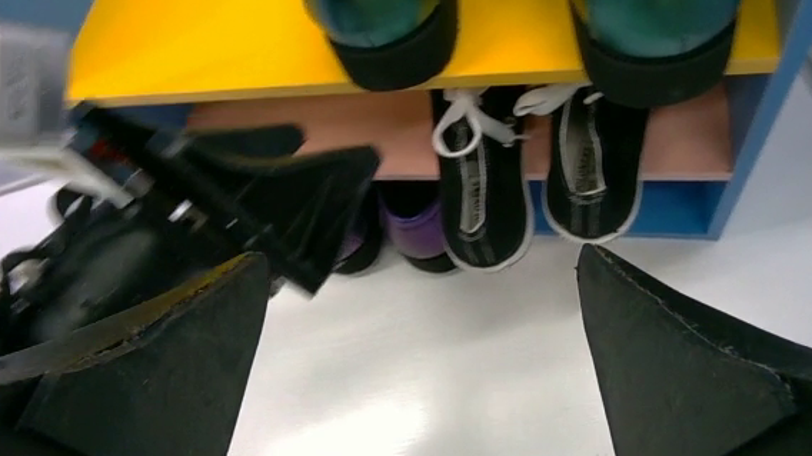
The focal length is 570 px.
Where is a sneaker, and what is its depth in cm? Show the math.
Location: (488, 213)
Edge pixels: (439, 183), (522, 176)
Size in pixels = sqrt((522 - 439)^2 + (183 - 176)^2) = 83 px
Actual size ≈ 5.7 cm
Distance from the camera = focal length * actual size / size in pixels = 570 * 5.7 / 83 = 39.1 cm
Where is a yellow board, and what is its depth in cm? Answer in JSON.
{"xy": [196, 17], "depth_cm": 40.6}
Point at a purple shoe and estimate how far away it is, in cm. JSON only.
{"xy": [412, 215], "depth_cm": 47.6}
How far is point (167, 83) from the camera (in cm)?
38.6
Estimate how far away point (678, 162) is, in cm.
39.8
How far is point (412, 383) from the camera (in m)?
0.531
